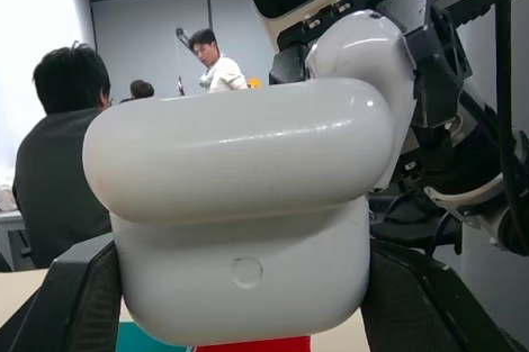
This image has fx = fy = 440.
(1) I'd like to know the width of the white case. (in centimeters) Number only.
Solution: 5.0
